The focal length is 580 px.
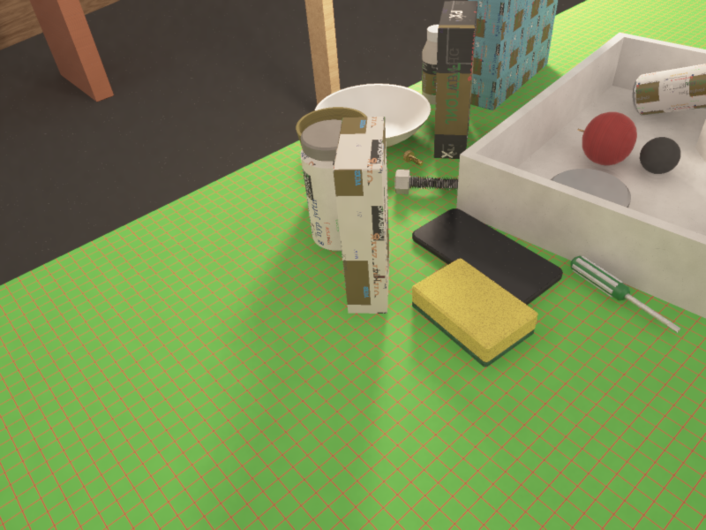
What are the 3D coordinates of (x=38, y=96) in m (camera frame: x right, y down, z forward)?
(-1.324, -0.707, 2.436)

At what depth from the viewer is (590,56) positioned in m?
0.770

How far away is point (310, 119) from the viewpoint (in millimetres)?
676

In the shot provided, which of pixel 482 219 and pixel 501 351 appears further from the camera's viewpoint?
pixel 482 219

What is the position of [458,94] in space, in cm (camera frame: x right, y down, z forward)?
(12.5, -20.2, 68.6)

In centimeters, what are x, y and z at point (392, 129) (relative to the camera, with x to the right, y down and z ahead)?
(5.5, -18.8, 80.5)

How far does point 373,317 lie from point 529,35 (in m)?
0.528

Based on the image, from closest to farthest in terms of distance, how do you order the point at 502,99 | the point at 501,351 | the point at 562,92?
1. the point at 501,351
2. the point at 562,92
3. the point at 502,99

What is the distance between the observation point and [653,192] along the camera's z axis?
2.169 feet

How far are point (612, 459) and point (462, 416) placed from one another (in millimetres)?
112

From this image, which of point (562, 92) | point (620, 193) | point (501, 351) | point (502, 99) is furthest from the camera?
point (502, 99)

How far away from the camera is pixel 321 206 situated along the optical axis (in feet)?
1.910

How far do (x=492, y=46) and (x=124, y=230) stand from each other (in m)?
0.530

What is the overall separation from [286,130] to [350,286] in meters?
1.644

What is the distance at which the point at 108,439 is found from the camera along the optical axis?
0.471 m

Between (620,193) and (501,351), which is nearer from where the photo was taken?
(501,351)

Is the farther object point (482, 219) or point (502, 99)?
point (502, 99)

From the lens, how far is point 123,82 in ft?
8.153

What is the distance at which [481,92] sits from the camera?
828 mm

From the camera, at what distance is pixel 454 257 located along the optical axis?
0.594 meters

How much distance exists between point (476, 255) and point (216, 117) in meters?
1.807

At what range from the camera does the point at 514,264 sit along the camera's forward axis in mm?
580

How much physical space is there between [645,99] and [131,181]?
159.0 centimetres
